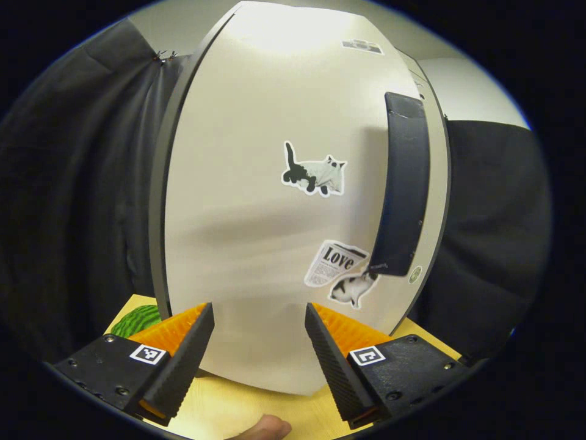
- Point [158, 211] is how far from the camera?
A: 0.307 meters
B: 0.161 meters
- B
- From where this photo was taken, how far away is point [179, 254]?
A: 0.289 meters
B: 0.176 meters
- B
- Please identify which of point [197, 190] and point [267, 275] is nearest the camera.
A: point [197, 190]
B: point [267, 275]
- A
- What distance separates point [349, 231] from the camera?
A: 0.235 meters
B: 0.493 meters
C: 0.112 meters
D: 1.037 meters
- A
